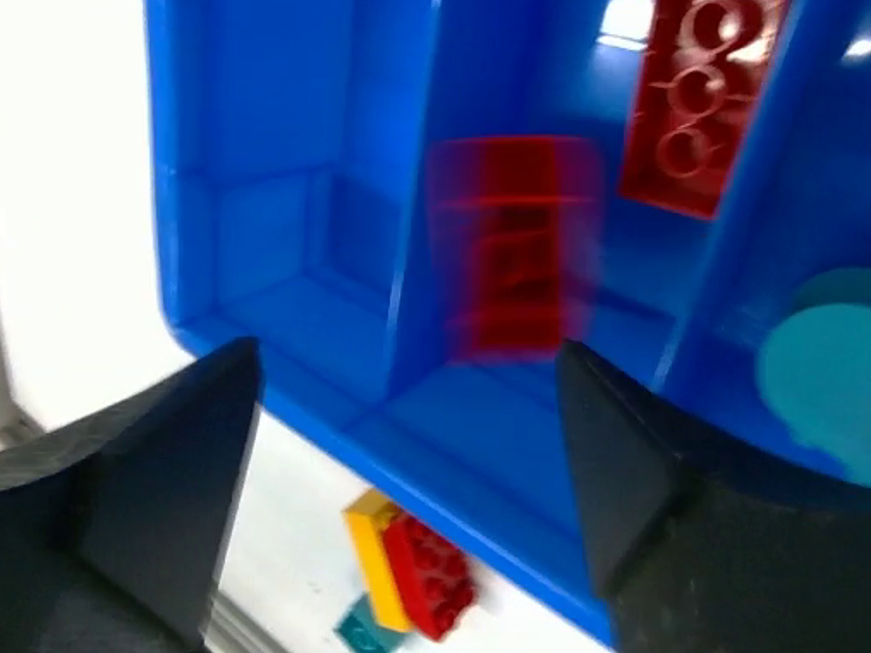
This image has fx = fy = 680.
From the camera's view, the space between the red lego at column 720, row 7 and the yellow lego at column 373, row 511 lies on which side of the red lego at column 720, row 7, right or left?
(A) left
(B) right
(A)
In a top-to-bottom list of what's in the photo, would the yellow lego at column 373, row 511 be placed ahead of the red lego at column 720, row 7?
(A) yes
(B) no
(B)
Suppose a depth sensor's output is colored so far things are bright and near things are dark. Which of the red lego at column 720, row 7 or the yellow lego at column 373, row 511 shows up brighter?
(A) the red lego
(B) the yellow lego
(B)
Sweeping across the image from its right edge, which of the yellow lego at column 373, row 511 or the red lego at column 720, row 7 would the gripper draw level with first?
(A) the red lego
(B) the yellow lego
(A)
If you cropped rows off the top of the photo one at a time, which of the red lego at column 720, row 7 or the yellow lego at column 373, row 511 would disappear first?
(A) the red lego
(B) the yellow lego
(A)
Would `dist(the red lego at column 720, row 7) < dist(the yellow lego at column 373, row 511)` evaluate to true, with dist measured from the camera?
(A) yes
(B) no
(A)
